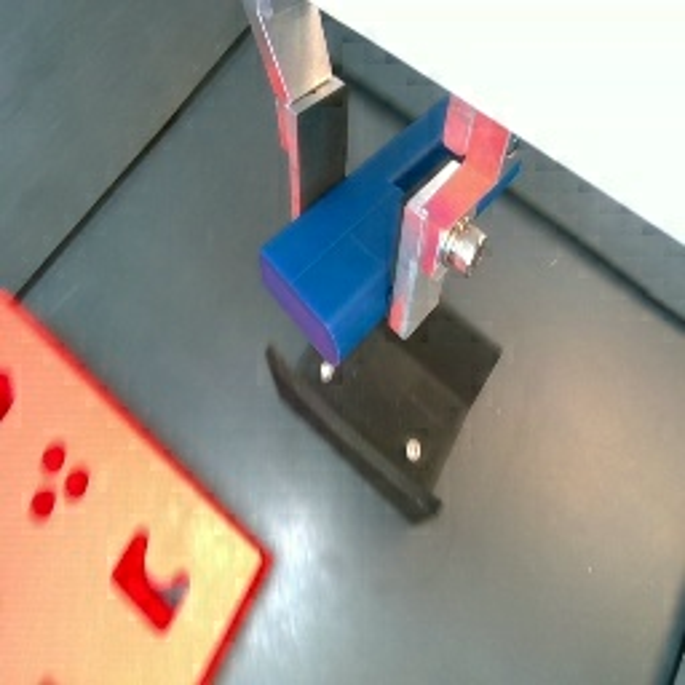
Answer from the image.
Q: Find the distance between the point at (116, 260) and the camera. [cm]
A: 34.9 centimetres
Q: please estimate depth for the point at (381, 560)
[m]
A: 0.286 metres
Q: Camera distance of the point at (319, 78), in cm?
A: 13.7 centimetres
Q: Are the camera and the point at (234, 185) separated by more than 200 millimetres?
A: Yes
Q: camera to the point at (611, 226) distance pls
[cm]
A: 33.5 centimetres
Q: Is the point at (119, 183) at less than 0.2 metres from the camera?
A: No
